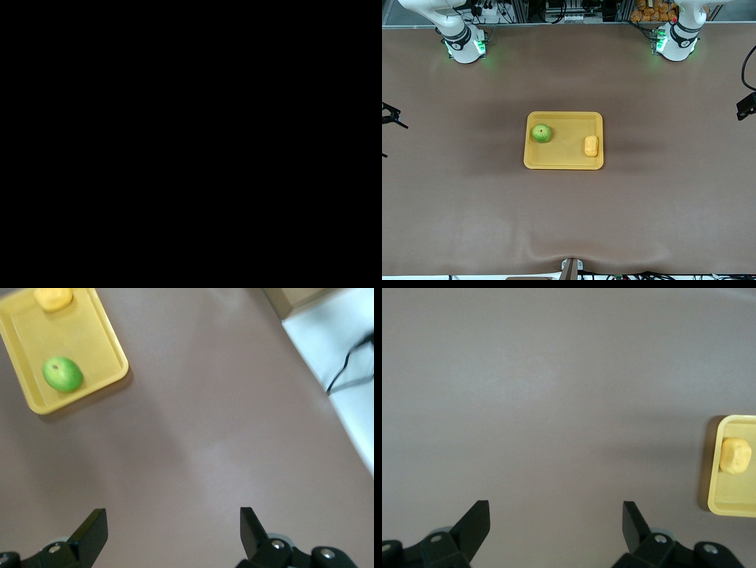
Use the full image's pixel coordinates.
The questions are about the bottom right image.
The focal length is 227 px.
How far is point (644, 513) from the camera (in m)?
0.61
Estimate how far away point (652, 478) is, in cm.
59.4
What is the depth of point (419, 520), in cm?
65.8
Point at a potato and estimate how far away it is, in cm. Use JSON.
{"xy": [735, 455], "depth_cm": 53.0}
